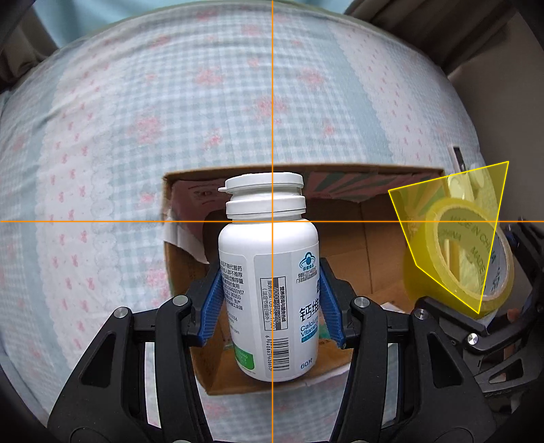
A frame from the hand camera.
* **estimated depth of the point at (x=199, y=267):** 180 mm
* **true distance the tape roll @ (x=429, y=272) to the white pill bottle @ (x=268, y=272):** 101 mm
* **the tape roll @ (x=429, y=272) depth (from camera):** 96 mm
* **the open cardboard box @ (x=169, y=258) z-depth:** 123 mm
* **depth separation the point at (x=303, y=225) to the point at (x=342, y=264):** 166 mm
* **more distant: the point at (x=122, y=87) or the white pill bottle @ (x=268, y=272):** The point at (x=122, y=87)
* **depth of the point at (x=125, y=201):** 206 mm
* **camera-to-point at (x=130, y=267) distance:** 195 mm
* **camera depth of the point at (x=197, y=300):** 76 mm
